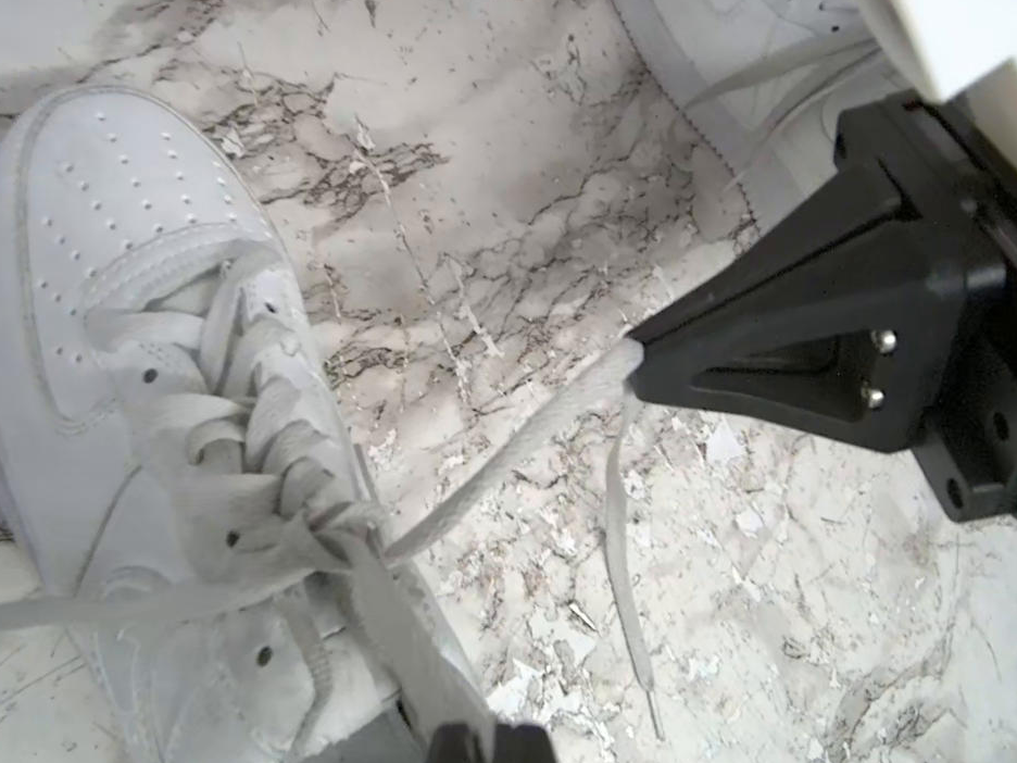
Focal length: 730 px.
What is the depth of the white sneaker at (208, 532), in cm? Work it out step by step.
Real size ≈ 8.4 cm
Opposite edges: (68, 595), (359, 466)
Apparent size = √((359 − 68)² + (595 − 466)²) = 318 px
Depth = focal length × real size / apparent size = 730 × 8.4 / 318 = 19.3 cm
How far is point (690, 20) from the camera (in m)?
0.367
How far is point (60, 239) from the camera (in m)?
0.204
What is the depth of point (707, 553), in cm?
33.0
